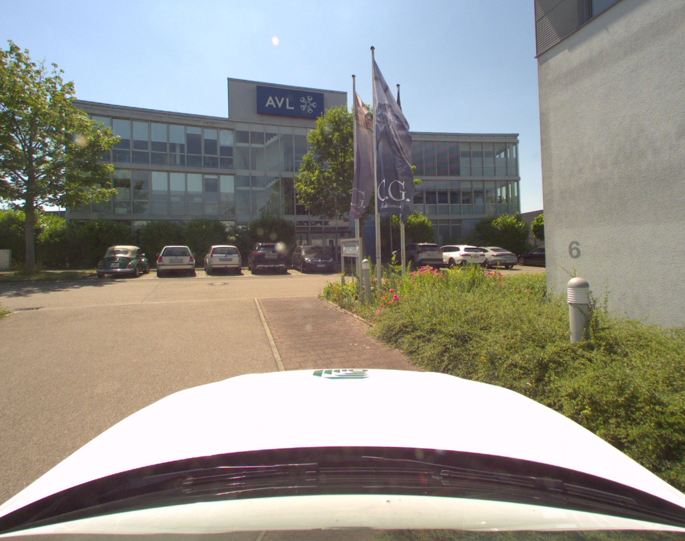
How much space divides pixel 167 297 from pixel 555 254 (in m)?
10.6

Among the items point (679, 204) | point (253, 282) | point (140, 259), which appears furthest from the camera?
point (140, 259)

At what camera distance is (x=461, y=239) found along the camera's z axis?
28.7m

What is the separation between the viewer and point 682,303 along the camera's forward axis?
239 inches

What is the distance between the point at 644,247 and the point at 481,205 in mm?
27207

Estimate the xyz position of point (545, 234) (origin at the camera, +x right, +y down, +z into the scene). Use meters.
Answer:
(5.05, -0.92, 8.54)

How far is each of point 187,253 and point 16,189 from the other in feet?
23.9

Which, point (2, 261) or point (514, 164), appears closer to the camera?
point (2, 261)

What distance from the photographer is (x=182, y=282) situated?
557 inches

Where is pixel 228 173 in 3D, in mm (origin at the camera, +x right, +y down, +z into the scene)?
(-9006, -7547, 25862)

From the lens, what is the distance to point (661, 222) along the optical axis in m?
6.20

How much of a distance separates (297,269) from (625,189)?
17013 mm

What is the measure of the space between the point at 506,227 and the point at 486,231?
5.20 ft

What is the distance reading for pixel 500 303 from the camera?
4.34m

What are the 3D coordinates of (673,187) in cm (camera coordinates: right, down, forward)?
(578, -144, 596)

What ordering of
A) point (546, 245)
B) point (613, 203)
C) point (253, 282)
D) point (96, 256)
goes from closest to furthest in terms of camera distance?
point (613, 203)
point (546, 245)
point (253, 282)
point (96, 256)

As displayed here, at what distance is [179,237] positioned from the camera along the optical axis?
2228 centimetres

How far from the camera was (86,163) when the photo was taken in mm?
14176

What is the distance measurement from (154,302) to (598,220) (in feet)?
36.1

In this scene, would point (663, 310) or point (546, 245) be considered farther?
point (546, 245)

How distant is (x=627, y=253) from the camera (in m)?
6.82

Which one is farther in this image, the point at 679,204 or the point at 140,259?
the point at 140,259

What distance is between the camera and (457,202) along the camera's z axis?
32.5 m
